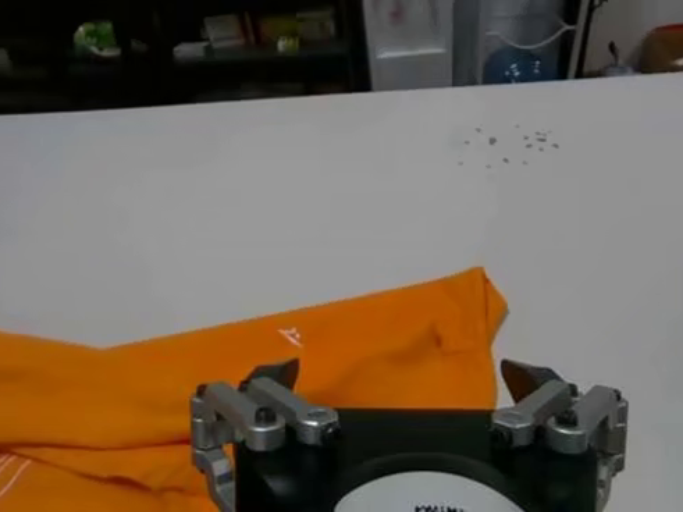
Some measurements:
Query: Judging by depth only, is pixel column 230, row 228 nearer to the viewer than pixel column 139, row 409?
Result: No.
Query: How far back from the lens is pixel column 266, row 170 (centimetres)? A rough figure will do.
Result: 54
Query: Estimate, in the real 3D scene, the distance from pixel column 139, row 409 to pixel column 230, row 228. I need it in centimetres. A rough figure will do.
Result: 20
